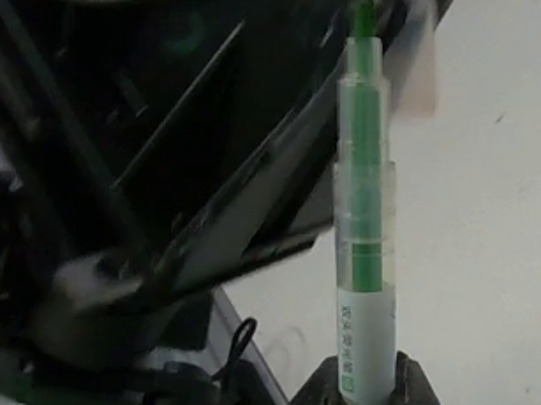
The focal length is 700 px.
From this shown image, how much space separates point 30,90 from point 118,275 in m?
0.050

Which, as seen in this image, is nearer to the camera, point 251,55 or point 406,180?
point 251,55

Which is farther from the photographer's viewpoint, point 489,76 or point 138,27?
point 489,76

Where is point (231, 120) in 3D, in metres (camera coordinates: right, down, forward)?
(-0.008, -0.017, 0.155)

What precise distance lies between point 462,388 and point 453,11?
1.260ft

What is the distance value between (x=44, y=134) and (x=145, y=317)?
90mm

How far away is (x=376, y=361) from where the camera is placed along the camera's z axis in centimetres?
11.1

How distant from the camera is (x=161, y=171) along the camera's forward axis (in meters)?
0.164

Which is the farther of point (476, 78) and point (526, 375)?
point (476, 78)

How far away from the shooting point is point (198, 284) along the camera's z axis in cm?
17.4

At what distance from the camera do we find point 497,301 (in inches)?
19.62

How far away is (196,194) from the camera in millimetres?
165

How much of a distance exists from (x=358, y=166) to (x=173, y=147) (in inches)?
2.50

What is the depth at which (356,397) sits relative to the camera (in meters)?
0.112

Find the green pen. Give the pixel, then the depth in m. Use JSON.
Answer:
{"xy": [363, 220], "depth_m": 0.110}

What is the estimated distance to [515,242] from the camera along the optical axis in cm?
51.2

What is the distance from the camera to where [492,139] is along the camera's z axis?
0.576 metres

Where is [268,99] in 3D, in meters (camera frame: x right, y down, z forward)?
(0.000, -0.020, 0.144)
